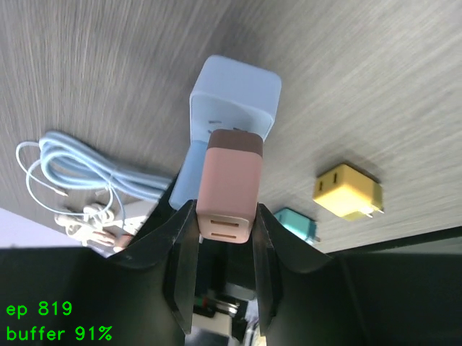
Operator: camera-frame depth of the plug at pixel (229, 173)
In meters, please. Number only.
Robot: 0.124
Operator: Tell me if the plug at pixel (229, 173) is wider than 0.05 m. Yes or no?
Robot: No.
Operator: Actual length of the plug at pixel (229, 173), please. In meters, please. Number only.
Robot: 0.054
